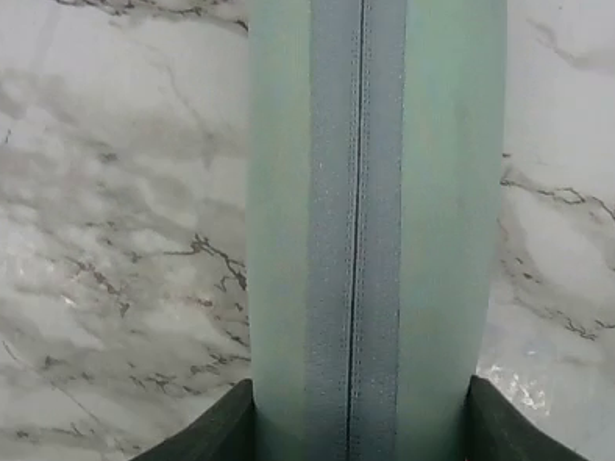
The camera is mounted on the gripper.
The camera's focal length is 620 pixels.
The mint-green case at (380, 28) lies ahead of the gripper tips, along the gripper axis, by 35 millimetres.
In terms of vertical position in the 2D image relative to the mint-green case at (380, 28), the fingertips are further down.
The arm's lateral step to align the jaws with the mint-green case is 4 millimetres to the right.
